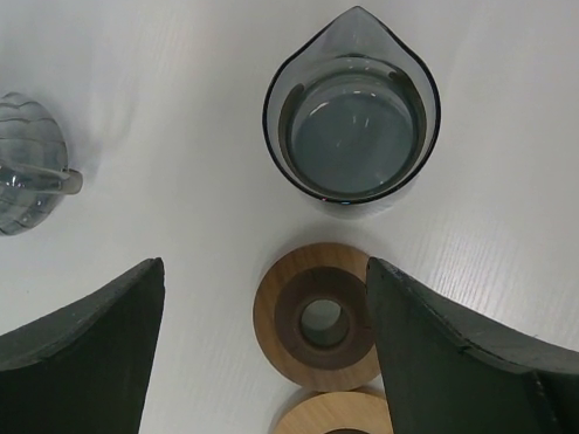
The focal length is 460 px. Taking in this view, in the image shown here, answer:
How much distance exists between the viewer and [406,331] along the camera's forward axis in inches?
4.35

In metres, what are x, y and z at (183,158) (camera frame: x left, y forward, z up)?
(0.079, 0.333, 0.044)

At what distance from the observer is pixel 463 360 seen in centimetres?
7.9

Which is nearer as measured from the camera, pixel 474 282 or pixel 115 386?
pixel 115 386

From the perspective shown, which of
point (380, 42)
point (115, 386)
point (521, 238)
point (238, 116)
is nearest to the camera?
point (115, 386)

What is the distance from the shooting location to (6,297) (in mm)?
356

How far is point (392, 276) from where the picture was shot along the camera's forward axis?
0.125 meters

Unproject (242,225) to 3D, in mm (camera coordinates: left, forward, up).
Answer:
(34, 328, -5)

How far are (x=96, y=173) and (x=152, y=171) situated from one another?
0.046 metres

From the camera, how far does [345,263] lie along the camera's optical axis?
1.004ft

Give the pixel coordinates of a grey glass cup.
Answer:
[352,124]

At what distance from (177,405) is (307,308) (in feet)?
0.419

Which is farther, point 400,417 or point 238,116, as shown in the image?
point 238,116

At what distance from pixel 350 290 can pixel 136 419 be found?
0.200 meters

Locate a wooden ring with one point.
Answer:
(324, 317)

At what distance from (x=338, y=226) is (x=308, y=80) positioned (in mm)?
133

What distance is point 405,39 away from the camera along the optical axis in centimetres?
31.0

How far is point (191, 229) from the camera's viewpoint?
0.333 meters

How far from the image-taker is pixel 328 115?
1.027ft
